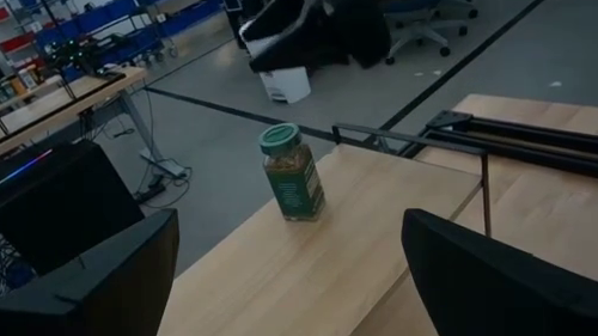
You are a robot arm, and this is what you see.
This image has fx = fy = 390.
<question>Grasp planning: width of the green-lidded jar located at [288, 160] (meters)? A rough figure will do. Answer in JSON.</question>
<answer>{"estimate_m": 0.05}</answer>
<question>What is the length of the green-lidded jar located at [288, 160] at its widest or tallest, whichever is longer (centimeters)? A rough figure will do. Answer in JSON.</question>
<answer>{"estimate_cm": 11}</answer>
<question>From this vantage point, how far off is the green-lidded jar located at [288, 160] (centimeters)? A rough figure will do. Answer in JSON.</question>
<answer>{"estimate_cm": 40}</answer>
